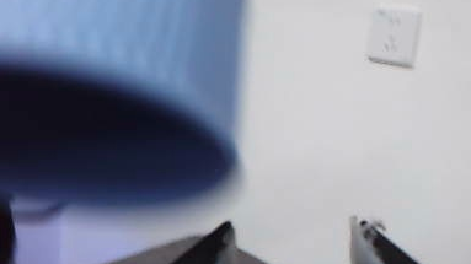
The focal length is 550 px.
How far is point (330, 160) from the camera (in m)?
1.005
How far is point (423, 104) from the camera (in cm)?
88.4
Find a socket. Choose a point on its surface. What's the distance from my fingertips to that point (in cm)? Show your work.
Where the fingertips would meet: pixel (303, 235), depth ≈ 13.4 cm
Socket: pixel (394, 36), depth ≈ 89.4 cm
Forward = object depth − fingertip depth = 89.4 − 13.4 = 76.0 cm
Right of the fingertips ≈ 14.6 cm
Down from the fingertips ≈ -17.5 cm
Straight-line distance = √(forward² + right² + down²) = √(76.0² + 14.6² + (-17.5)²) = 79.3 cm
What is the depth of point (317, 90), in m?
0.998
